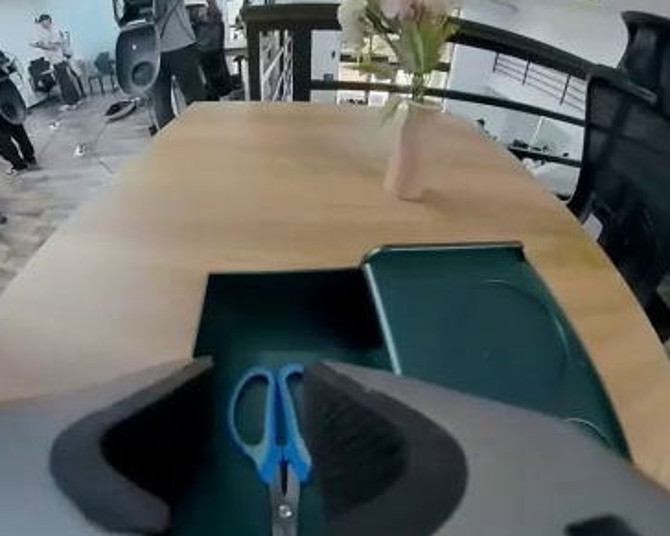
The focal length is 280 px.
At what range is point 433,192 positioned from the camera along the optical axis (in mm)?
411

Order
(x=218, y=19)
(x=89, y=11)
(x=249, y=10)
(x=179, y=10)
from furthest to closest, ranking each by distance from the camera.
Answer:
(x=89, y=11) → (x=218, y=19) → (x=179, y=10) → (x=249, y=10)

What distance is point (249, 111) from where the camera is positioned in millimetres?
596

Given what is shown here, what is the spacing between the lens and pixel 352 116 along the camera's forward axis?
0.612 m

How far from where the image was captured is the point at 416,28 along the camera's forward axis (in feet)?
0.819

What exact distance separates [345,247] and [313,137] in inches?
12.12

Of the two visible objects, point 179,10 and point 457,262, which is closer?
point 457,262

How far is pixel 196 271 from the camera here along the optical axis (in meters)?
0.254

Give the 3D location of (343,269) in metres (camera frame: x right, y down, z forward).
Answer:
(0.006, 0.001, 0.200)

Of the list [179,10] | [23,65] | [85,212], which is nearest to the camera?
[85,212]

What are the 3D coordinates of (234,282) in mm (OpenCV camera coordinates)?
(-71, 12, 191)

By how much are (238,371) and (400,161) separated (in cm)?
31.0

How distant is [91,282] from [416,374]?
300 mm

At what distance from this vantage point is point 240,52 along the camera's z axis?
1777mm

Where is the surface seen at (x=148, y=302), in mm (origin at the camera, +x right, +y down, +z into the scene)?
(-169, 38, 219)

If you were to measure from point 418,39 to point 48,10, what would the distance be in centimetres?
729.5

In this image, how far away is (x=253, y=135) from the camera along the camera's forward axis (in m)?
0.490

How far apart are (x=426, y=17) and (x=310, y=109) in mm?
444

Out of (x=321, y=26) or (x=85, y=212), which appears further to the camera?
(x=321, y=26)

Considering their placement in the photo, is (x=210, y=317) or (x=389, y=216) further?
(x=389, y=216)

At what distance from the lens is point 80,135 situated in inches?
82.59

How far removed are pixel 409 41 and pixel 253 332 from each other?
0.349 metres

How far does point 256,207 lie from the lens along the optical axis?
0.335m
